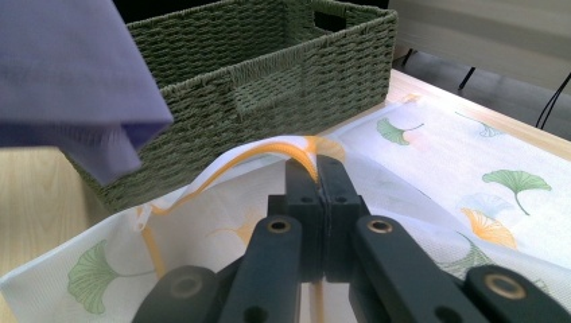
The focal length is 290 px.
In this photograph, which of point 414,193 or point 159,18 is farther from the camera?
point 159,18

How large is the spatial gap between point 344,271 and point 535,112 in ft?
5.80

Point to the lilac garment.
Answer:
(74, 94)

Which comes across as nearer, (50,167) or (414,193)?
(414,193)

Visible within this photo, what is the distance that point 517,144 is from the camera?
0.33 m

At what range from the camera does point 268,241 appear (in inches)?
2.60

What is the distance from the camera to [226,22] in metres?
0.49

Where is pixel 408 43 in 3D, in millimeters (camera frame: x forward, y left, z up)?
(1472, -625, 594)

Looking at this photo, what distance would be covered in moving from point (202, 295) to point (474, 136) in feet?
1.27

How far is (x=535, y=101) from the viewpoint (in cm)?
143.6

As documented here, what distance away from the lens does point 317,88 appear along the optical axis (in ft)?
1.11

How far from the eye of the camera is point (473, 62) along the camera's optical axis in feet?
4.25

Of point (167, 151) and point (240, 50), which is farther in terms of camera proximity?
point (240, 50)

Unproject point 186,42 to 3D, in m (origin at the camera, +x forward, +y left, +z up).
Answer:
(0.475, 0.160, 0.194)

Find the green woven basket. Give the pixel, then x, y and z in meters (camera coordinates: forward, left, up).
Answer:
[270,86], at (0.314, 0.016, 0.079)

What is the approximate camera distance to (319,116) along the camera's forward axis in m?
0.36

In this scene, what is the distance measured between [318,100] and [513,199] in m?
0.22

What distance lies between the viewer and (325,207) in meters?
0.08

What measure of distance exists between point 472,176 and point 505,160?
0.161 ft
